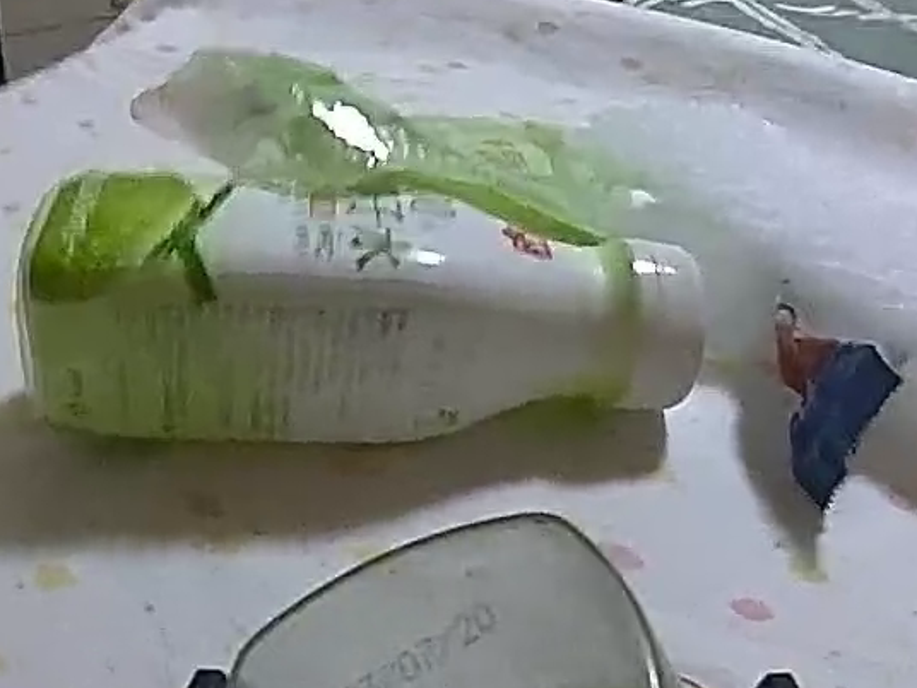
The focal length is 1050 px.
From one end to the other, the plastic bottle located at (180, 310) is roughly 15.0 cm.
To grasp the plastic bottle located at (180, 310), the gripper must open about 5.4 cm.
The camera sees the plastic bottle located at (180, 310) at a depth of 20.6 cm.
